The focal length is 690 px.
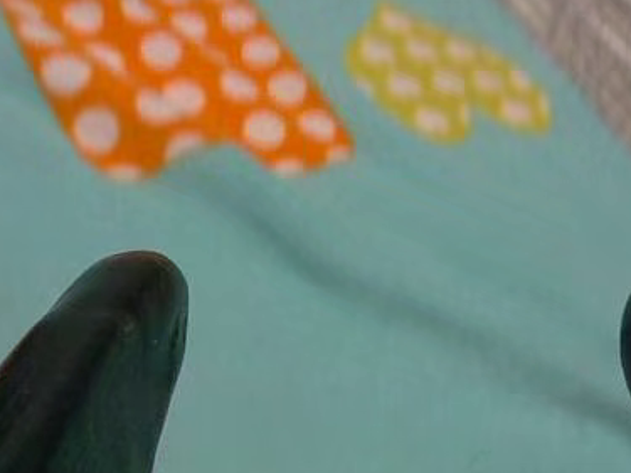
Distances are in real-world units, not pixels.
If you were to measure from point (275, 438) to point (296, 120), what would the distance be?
0.160m

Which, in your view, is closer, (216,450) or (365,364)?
(216,450)

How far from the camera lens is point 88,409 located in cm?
6.8

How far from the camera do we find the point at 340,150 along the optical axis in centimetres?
31.6

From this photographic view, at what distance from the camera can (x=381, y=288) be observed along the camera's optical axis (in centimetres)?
26.5

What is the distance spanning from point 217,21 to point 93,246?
16.5cm

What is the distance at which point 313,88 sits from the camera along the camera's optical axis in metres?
0.343

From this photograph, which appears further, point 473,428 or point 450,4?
point 450,4

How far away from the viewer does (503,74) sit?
41.0 centimetres

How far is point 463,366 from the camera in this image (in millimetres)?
249

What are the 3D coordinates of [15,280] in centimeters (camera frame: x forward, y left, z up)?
(22.5, 9.5, -1.4)

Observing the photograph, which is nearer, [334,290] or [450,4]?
[334,290]

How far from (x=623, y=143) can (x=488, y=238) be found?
0.555ft

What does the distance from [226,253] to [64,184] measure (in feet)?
0.210

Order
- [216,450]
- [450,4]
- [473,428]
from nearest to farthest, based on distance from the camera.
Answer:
[216,450], [473,428], [450,4]

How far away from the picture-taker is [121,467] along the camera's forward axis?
0.256 feet

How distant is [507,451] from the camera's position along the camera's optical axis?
0.229 metres

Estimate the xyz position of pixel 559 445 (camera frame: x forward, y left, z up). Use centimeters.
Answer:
(23.7, -8.7, -7.5)

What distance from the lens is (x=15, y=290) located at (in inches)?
8.75

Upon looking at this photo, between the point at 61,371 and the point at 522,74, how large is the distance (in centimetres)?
39.7

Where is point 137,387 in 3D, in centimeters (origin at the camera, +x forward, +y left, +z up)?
(8.1, 2.1, -1.8)

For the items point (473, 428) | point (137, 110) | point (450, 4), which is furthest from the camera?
point (450, 4)

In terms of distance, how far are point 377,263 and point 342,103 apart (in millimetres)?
103
